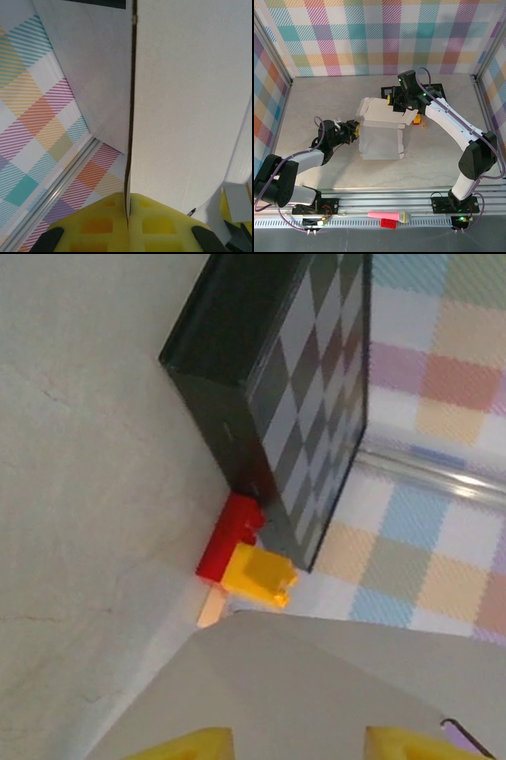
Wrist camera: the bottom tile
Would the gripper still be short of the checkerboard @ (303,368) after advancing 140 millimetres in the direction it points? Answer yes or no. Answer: Yes.
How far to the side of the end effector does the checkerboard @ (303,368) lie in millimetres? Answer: 5 right
